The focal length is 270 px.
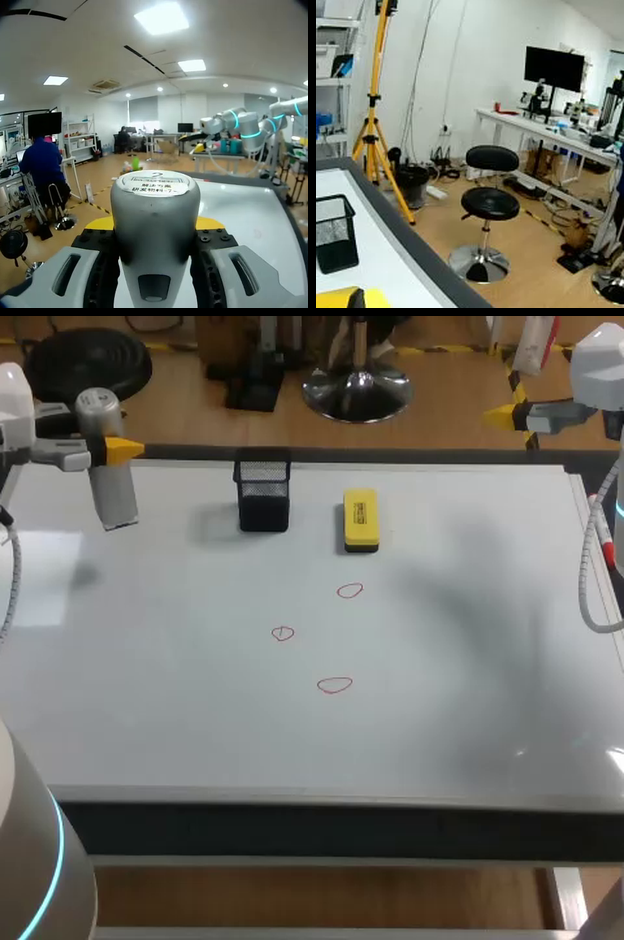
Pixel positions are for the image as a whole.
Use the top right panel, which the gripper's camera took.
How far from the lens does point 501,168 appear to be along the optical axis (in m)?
1.575

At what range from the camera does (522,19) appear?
3.360 metres

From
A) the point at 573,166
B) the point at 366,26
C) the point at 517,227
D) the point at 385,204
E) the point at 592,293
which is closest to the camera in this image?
the point at 385,204

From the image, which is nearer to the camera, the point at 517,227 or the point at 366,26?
the point at 517,227

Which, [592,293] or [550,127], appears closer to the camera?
[592,293]

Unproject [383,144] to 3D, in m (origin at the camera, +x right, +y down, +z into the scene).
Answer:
(-0.778, -0.094, 2.341)

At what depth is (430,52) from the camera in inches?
107.83

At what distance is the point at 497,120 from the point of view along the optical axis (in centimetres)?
247.2

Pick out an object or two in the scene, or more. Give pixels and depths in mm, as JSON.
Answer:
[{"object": "holder", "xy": [333, 232], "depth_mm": 359}]

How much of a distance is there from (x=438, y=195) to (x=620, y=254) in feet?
5.060

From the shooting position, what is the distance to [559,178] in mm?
3192

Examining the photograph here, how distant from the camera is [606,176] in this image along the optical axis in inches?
146.89

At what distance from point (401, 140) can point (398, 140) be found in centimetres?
3.2

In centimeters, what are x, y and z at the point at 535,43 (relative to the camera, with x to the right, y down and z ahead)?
(91.4, -165.7, 368.1)

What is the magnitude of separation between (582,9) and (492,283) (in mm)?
4457

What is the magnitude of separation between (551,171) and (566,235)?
1.603 meters

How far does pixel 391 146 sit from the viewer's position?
2789 millimetres

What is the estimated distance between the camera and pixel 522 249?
1787 mm
